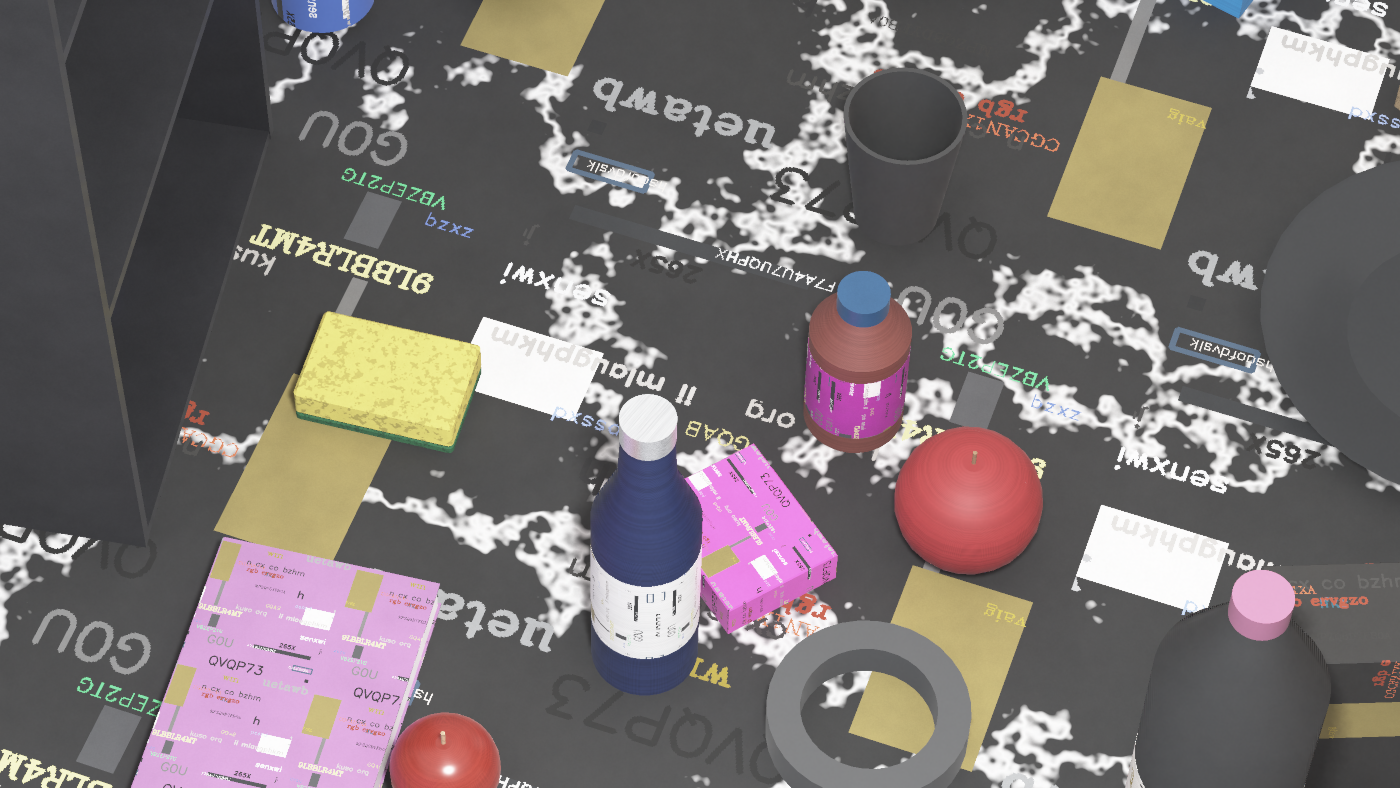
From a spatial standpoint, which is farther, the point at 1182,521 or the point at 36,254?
the point at 1182,521

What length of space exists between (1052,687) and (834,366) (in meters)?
0.22

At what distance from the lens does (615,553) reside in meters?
2.08

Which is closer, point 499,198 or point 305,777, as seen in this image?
point 305,777

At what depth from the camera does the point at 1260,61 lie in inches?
96.73

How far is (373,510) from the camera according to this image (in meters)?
2.25

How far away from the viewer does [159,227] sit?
2357mm

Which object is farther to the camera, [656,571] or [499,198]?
[499,198]

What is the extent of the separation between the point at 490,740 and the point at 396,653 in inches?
3.45

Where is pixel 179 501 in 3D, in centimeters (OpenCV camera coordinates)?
(-29.9, 6.2, 225.6)

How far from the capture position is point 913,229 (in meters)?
2.36

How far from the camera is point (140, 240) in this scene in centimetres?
235.2

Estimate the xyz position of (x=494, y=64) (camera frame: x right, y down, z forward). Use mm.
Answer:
(-128, -205, 2443)

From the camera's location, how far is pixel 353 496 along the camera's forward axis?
7.416 ft

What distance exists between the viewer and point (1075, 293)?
2.35 meters

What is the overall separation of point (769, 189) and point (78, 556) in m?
0.48

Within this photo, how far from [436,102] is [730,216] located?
20.0 cm

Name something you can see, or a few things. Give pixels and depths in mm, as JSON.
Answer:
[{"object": "bottle", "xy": [857, 365], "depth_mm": 2215}]
